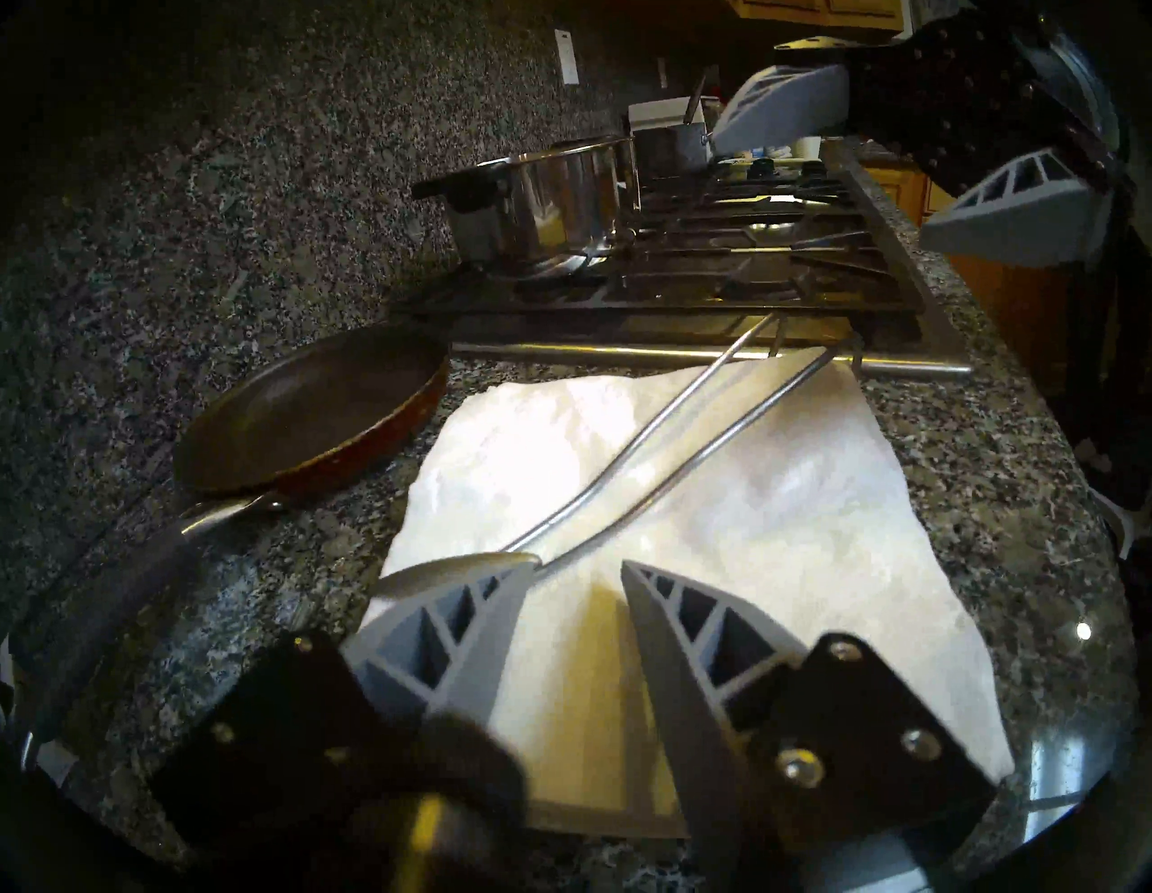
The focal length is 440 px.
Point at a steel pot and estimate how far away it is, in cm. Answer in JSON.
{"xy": [529, 215], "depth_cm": 36.0}
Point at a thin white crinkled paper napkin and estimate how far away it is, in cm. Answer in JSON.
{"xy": [798, 522], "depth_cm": 12.5}
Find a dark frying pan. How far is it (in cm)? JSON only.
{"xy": [302, 426], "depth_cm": 31.1}
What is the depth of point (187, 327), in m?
0.32
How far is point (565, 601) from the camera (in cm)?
12.5
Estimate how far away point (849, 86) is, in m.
0.15
